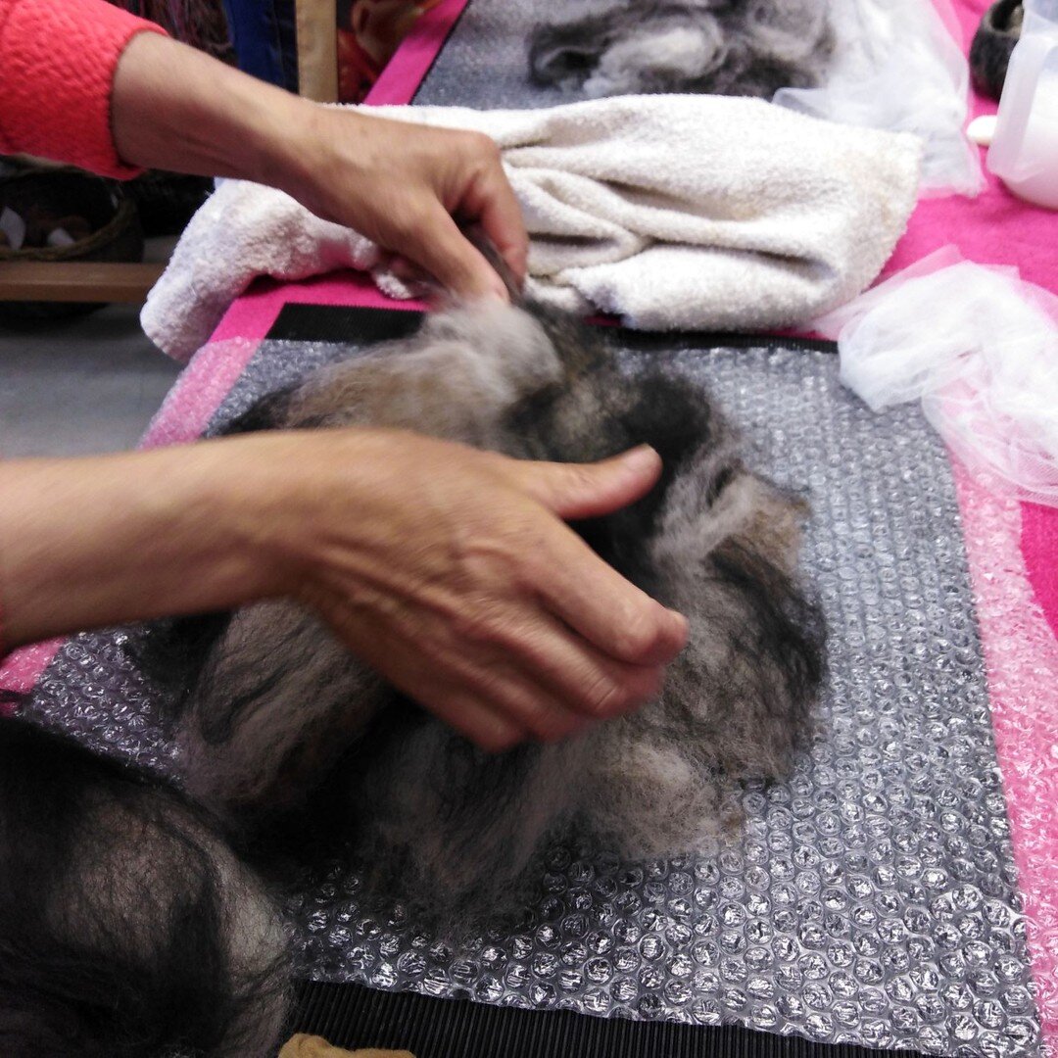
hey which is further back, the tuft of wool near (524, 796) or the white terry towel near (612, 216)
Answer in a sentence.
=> Ranking the tuft of wool near (524, 796) and the white terry towel near (612, 216) by depth, the farther comes out as the white terry towel.
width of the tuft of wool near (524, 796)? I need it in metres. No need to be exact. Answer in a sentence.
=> Width-wise, the tuft of wool near (524, 796) comes in at 0.25 metres.
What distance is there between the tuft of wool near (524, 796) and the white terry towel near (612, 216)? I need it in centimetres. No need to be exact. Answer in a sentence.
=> The straight-line distance between the tuft of wool near (524, 796) and the white terry towel near (612, 216) is 41 centimetres.
